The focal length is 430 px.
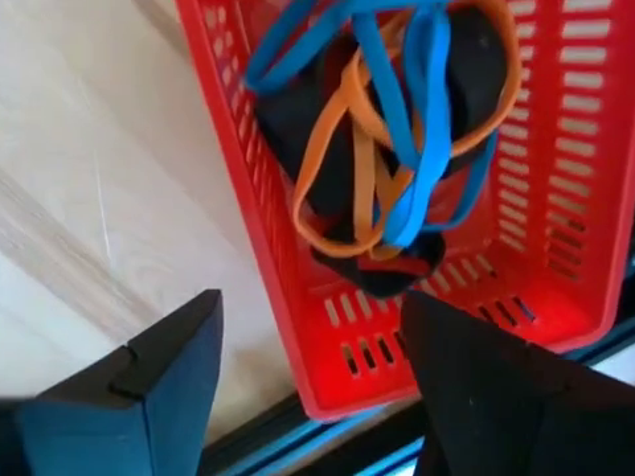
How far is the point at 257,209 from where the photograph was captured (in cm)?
11.0

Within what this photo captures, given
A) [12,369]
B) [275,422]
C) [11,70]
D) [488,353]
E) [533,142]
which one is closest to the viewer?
[488,353]

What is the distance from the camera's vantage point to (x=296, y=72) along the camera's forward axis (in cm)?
13.3

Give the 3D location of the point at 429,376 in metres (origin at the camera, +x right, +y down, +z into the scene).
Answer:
(0.024, 0.030, 0.094)

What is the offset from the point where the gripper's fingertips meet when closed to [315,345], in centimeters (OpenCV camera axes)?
(-0.1, 2.4, 5.7)

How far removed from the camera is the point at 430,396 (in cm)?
9.4

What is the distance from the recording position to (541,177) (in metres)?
0.162

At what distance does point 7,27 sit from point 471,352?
0.158m

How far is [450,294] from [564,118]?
0.251 ft

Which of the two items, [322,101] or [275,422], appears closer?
[322,101]

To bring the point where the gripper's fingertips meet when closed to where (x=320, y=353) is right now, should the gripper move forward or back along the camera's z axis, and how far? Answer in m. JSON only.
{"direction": "forward", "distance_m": 0.057}

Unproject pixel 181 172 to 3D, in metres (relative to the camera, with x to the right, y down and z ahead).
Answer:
(-0.052, -0.025, 0.159)

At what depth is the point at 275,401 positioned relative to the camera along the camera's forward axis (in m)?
0.225

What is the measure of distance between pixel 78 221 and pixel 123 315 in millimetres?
47

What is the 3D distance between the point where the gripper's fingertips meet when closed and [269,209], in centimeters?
3.6

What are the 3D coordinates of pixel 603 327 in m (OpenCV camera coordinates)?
(0.100, 0.031, 0.160)

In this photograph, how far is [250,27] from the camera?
14.0 centimetres

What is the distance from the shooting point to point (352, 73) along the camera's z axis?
124 millimetres

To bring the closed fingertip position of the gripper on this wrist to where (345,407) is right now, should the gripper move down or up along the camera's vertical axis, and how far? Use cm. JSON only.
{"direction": "down", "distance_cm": 4.1}

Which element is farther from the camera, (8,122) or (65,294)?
(65,294)

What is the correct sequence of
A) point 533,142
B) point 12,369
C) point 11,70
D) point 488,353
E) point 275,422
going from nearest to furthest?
point 488,353 < point 11,70 < point 533,142 < point 12,369 < point 275,422

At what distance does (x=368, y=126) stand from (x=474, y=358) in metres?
0.076

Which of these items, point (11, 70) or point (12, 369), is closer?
point (11, 70)

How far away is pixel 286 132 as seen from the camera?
0.446 feet

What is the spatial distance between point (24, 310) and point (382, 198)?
0.153 metres

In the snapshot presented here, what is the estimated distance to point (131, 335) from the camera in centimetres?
18.8

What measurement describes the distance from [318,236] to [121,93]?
0.274 feet
